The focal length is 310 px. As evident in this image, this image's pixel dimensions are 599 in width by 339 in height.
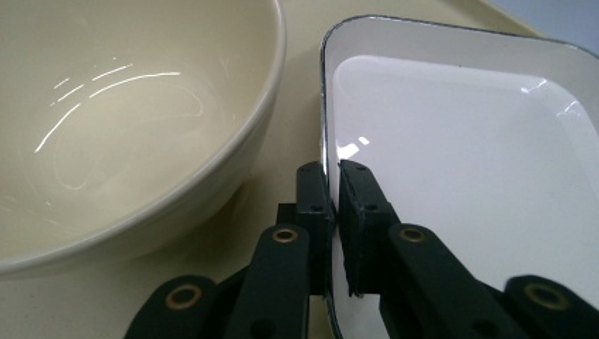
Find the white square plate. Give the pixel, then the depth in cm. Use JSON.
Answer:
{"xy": [465, 163], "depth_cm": 13.0}

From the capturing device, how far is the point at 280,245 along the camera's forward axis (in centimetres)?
6.7

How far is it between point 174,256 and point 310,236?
2.74 inches

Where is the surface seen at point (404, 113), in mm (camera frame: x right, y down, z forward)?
(48, -26, 142)

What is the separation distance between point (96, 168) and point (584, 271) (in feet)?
0.635

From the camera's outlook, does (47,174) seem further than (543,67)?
No

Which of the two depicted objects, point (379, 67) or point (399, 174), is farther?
point (379, 67)

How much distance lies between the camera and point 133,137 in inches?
5.59

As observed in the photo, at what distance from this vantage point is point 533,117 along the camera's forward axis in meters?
0.150

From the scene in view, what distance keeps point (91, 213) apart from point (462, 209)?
0.148m

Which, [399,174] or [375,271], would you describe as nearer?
[375,271]

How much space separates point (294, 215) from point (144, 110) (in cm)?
10.7

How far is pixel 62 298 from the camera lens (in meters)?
0.111

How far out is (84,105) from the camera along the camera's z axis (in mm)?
149

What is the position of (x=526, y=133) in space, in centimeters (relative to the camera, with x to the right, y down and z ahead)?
(10.6, -1.7, 14.3)

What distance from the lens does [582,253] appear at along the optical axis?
0.109m

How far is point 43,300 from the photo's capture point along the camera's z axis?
111 mm

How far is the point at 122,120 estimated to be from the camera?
0.478 feet
